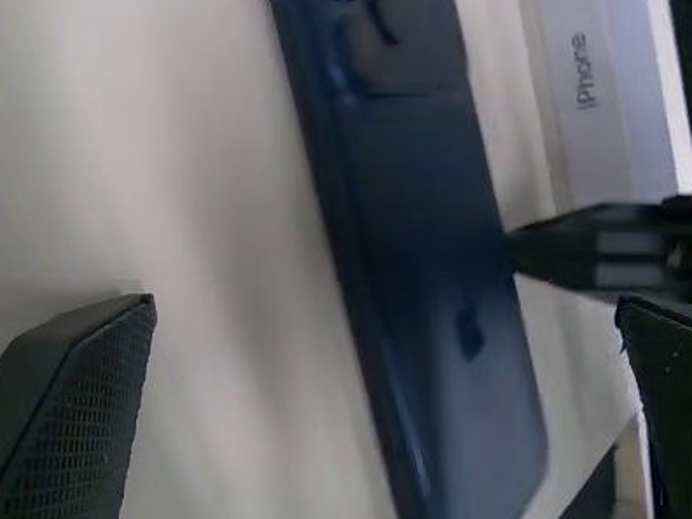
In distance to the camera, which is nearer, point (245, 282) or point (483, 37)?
point (245, 282)

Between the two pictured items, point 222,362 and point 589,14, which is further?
point 589,14

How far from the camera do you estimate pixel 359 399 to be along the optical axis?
0.495 feet

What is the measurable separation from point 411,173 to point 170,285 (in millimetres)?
71

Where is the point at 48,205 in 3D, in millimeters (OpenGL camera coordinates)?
(-40, 7, -92)

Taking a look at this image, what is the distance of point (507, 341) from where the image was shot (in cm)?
19.2

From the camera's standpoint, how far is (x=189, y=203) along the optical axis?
0.114 metres

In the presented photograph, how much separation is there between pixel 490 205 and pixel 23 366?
0.145 meters

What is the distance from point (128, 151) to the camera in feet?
0.343

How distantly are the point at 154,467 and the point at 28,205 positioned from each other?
0.140 feet

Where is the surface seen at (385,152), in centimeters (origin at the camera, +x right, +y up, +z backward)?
(0.9, 2.3, -15.2)

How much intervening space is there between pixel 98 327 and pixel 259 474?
53mm

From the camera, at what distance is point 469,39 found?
0.709ft

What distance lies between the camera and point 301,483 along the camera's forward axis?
0.434ft

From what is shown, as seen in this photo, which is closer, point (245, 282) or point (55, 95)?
point (55, 95)

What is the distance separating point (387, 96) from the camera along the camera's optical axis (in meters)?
0.153

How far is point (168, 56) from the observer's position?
0.112 metres

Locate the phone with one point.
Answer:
(413, 235)
